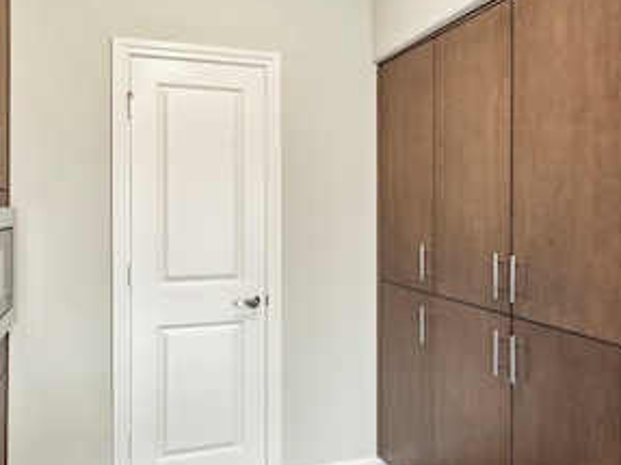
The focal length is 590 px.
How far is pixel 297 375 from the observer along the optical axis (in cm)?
288

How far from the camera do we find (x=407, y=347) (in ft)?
9.03

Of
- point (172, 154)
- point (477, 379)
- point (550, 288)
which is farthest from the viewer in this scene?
point (172, 154)

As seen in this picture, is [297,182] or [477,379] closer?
[477,379]

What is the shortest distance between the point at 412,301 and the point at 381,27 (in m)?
1.33

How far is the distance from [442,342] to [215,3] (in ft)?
5.96

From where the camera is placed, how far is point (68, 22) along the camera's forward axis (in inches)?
96.7

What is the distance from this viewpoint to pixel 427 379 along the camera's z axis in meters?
2.59

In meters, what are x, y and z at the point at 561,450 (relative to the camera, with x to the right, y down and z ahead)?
(0.75, 0.65, 1.80)

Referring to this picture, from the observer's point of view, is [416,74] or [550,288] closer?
[550,288]

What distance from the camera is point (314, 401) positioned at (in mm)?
2924

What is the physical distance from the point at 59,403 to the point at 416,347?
155 cm

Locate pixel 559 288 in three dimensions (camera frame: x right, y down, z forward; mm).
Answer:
(748, 166, 1787)

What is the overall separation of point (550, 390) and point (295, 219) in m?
1.41

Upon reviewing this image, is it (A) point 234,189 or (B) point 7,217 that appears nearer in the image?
(B) point 7,217

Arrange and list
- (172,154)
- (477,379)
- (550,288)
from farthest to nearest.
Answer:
(172,154) → (477,379) → (550,288)

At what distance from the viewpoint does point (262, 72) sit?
2.75 metres

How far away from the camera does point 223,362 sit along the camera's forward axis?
9.06 feet

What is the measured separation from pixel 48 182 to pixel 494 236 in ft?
5.88

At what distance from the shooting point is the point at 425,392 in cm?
261

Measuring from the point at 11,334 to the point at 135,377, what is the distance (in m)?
0.54

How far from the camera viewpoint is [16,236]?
2.39 metres

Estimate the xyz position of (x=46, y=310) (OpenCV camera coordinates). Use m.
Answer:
(-1.10, 0.32, 2.47)
